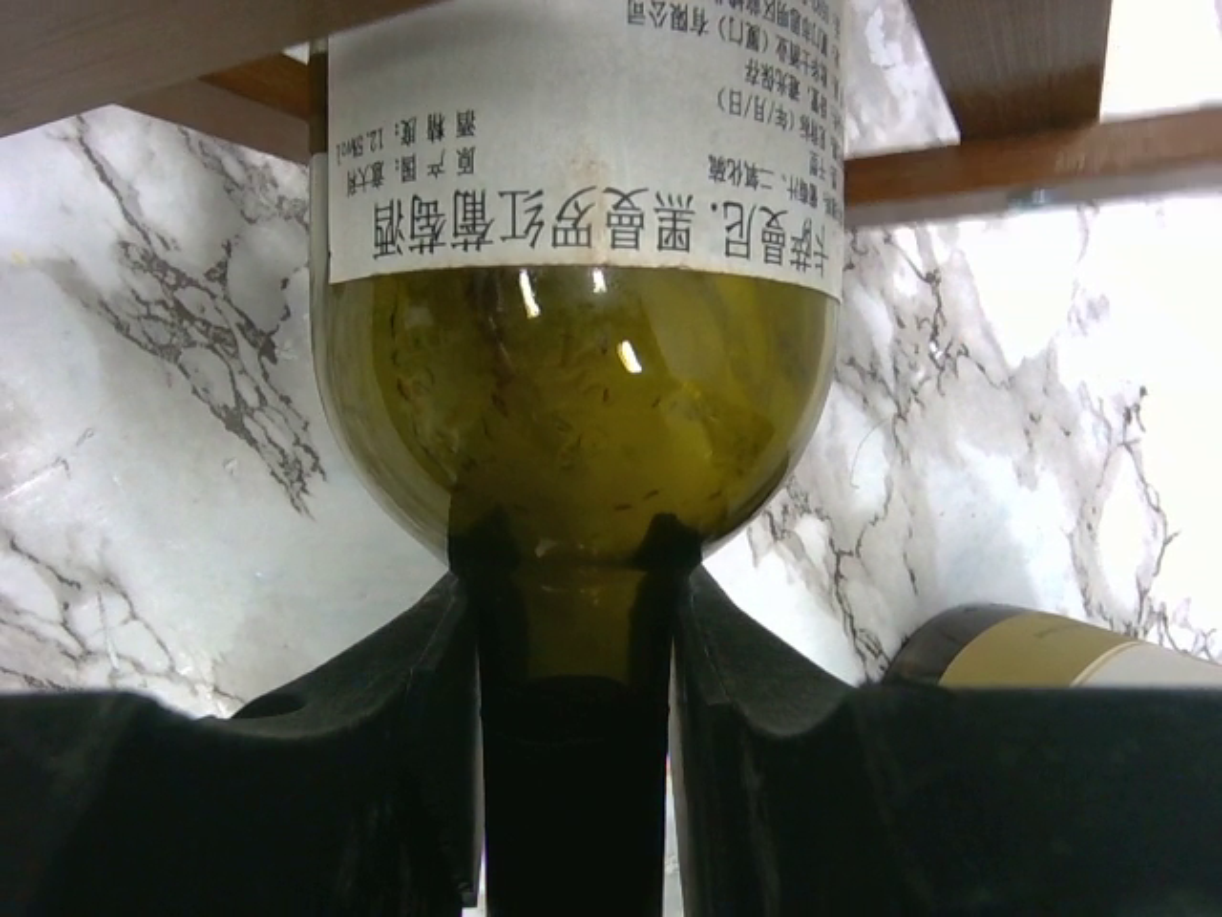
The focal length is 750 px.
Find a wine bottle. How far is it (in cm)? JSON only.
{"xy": [579, 199], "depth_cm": 7.7}
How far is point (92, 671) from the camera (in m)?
0.168
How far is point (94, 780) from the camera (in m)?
0.039
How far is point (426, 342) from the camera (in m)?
0.083
